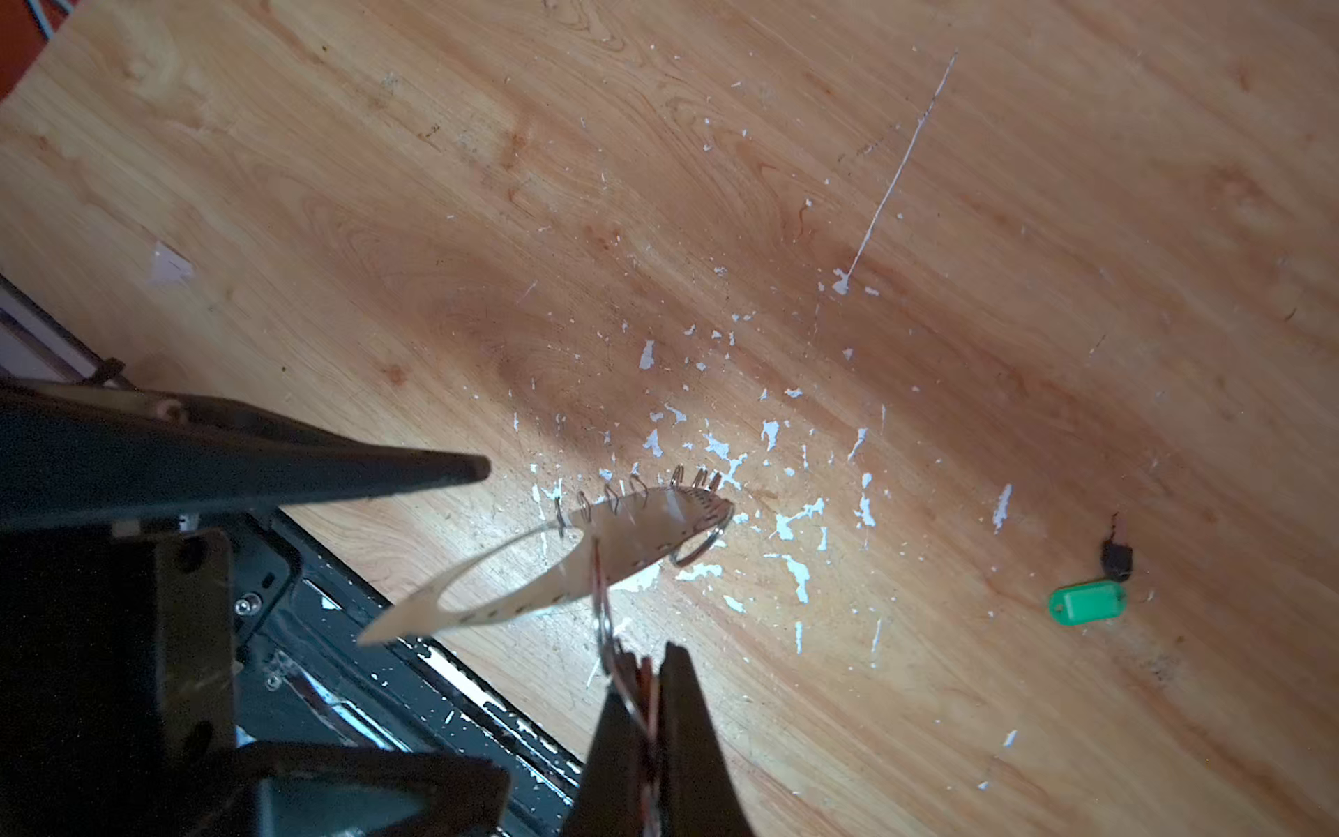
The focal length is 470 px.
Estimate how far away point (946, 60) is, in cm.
32.8
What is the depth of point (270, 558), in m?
0.316
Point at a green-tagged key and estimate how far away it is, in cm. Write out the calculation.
Pixel: (1085, 602)
Edge pixels: (1049, 610), (1125, 595)
Span in pixels = sqrt((1125 - 1049)^2 + (610 - 595)^2) = 77 px
Real span: about 4.9 cm
Distance = focal length * real span / span in pixels = 470 * 4.9 / 77 = 29.9 cm
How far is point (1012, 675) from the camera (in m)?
0.309
